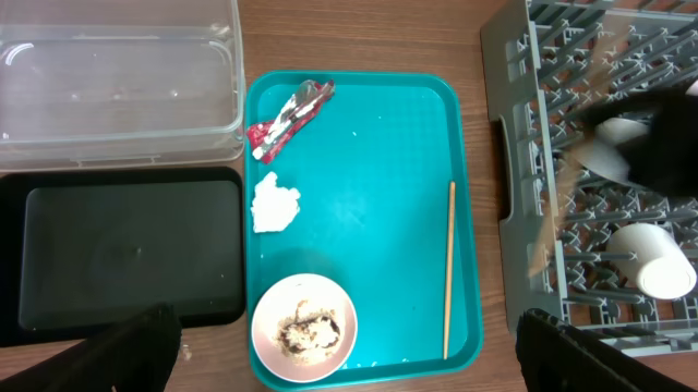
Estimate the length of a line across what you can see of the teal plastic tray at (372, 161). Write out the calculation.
True size ≈ 30.5 cm
Edges: (246, 232), (471, 221)
Size in the image = √((471 - 246)² + (232 - 221)²) = 225 px
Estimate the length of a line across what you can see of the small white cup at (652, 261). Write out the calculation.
True size ≈ 7.4 cm
Edges: (631, 281), (674, 241)
Size in the image = √((674 - 631)² + (281 - 241)²) = 59 px
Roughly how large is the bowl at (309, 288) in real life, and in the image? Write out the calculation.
True size ≈ 12.0 cm
Edges: (266, 366), (343, 289)
Size in the image = √((343 - 266)² + (366 - 289)²) = 109 px
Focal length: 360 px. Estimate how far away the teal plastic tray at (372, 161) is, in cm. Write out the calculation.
Depth = focal length · true size / size in the image = 360 · 30.5 / 225 = 48.8 cm
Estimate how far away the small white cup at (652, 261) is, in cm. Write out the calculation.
Depth = focal length · true size / size in the image = 360 · 7.4 / 59 = 45.2 cm
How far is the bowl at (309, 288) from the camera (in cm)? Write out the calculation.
Depth = focal length · true size / size in the image = 360 · 12.0 / 109 = 39.6 cm
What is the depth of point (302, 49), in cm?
51.2
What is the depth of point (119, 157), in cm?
41.7
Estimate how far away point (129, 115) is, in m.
0.454
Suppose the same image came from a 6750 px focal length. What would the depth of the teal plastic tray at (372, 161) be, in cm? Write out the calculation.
Depth = focal length · true size / size in the image = 6750 · 30.5 / 225 = 915.0 cm
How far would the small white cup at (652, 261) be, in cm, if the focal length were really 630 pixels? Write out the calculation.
Depth = focal length · true size / size in the image = 630 · 7.4 / 59 = 79.0 cm
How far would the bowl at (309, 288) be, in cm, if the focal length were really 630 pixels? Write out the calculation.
Depth = focal length · true size / size in the image = 630 · 12.0 / 109 = 69.4 cm
